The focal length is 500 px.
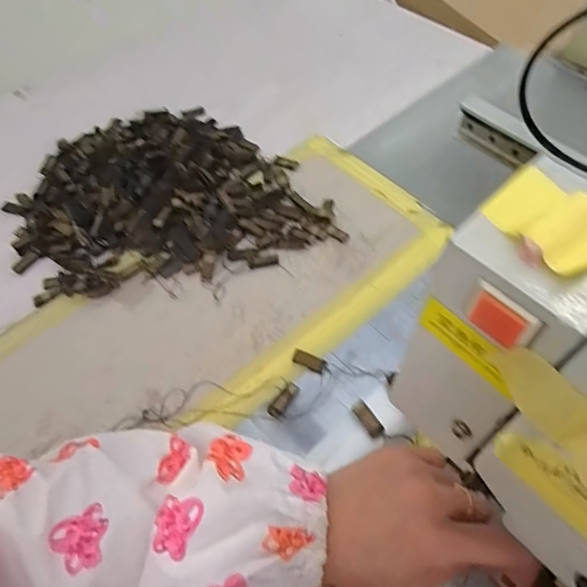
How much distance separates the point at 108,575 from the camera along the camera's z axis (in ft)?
0.832

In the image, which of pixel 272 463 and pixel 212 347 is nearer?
pixel 272 463

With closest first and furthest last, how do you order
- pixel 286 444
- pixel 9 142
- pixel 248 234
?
pixel 286 444, pixel 248 234, pixel 9 142

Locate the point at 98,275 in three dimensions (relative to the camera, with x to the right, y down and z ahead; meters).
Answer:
(-0.159, -0.016, 0.415)

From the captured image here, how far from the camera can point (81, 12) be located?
0.889 m

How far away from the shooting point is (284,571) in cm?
26.7

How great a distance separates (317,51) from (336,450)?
0.522 meters

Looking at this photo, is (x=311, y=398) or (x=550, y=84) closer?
(x=311, y=398)

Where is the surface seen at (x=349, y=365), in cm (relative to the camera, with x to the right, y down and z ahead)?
(4.2, 5.3, 37.9)

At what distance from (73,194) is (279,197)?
200 millimetres

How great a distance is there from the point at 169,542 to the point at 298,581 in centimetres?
7.1

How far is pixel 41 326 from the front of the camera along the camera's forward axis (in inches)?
15.98

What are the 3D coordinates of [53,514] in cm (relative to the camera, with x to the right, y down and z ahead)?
(-11.9, 11.0, 26.3)

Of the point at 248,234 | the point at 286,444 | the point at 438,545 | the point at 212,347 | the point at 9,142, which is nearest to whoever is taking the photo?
the point at 438,545

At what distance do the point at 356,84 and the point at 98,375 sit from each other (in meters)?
0.452

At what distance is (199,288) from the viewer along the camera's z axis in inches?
16.53

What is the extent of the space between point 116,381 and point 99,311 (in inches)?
2.58

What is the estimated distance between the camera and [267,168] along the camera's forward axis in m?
0.493

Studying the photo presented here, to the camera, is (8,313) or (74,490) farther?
(8,313)

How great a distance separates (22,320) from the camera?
41.2 cm

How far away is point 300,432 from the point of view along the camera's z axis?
357 mm

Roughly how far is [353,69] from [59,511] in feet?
1.860

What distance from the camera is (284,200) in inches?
18.38
